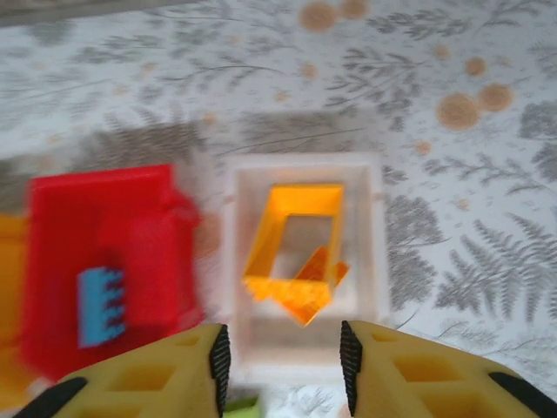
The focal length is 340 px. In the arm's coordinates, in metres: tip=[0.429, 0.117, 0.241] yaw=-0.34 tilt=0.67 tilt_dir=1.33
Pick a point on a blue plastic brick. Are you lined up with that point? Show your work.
Blue plastic brick: at (101, 292)
Where the gripper would land if lowered vertically: (300, 306)
Error right in the image ≈ -0.173 m
Error up in the image ≈ 0.013 m
Image right, in the arm's axes = (cos(yaw), sin(yaw)) = (cos(-0.34), sin(-0.34)) = (0.943, -0.333)
Image up, in the arm's axes = (-sin(yaw), cos(yaw)) = (0.333, 0.943)
Move = error right × image right + error up × image up = -0.173 × (0.943, -0.333) + 0.013 × (0.333, 0.943) = (-0.159, 0.070) m
Goal = tip + move = (0.429, 0.117) + (-0.159, 0.070) = (0.270, 0.187) m
Length of the move = √((-0.159)² + 0.070²) = 0.174 m
Lined up (within 0.02 m)? 0.174 ≥ 0.02, so no
